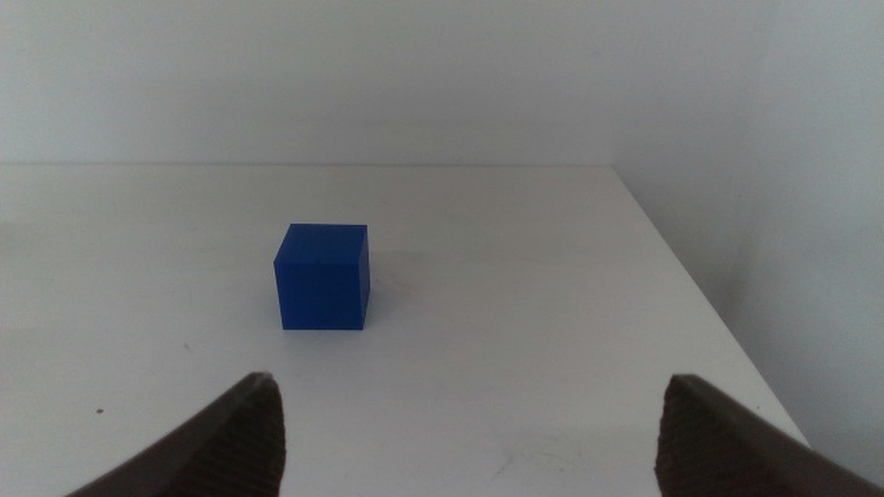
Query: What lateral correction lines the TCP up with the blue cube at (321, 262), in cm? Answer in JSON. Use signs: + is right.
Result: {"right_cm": -8.2}
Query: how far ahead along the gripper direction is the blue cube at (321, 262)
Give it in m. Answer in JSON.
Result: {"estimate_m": 0.253}
